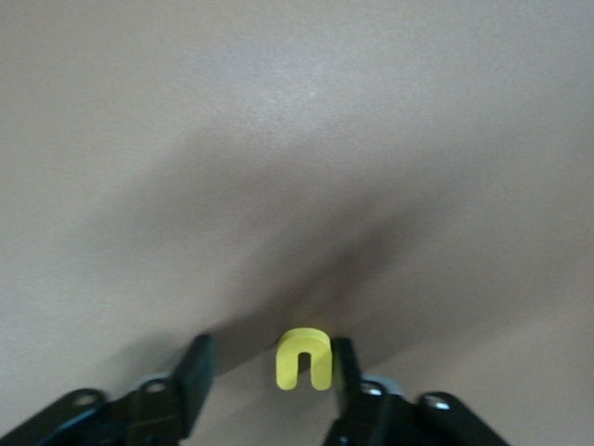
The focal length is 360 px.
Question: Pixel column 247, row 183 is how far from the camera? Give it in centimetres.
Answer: 14.5 cm

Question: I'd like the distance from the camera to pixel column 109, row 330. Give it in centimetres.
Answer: 15.5 cm

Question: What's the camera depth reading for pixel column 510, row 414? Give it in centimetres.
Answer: 16.0 cm

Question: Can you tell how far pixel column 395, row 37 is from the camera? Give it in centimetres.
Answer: 13.6 cm

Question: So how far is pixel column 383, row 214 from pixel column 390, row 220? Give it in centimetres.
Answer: 0.4 cm

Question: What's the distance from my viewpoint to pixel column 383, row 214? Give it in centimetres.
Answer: 14.6 cm

